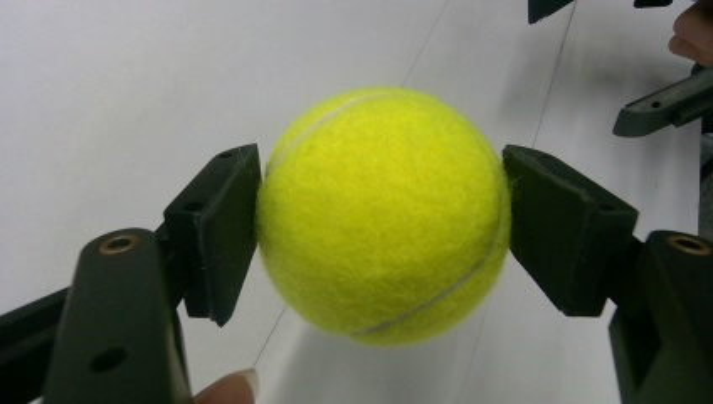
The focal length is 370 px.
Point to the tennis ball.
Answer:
(382, 214)

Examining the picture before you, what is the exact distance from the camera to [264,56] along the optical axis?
0.24m

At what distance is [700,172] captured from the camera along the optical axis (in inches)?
9.68

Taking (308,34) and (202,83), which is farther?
(308,34)

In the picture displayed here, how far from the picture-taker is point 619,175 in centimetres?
23.4

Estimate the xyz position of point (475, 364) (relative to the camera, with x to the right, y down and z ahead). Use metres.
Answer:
(0.057, 0.078, 0.175)

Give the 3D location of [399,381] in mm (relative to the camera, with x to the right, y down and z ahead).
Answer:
(20, 82, 168)

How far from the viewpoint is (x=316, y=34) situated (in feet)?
0.83

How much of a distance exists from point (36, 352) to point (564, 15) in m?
0.37

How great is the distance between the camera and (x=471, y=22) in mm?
279

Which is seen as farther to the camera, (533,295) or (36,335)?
(533,295)

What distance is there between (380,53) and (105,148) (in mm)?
180

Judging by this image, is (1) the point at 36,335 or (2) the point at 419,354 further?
(2) the point at 419,354

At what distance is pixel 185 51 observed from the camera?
231mm

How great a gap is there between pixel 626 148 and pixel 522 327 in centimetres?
15.1

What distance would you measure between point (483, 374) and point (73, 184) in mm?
226

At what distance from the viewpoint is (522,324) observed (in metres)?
0.19

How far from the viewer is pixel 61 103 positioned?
0.670 feet
